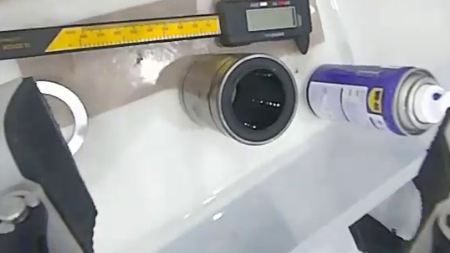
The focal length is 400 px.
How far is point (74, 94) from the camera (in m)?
0.243
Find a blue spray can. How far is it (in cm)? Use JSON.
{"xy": [365, 98], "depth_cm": 25.9}
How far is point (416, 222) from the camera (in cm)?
140.5
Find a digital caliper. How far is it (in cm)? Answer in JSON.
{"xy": [127, 31], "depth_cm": 24.8}
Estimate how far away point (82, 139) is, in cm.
23.3
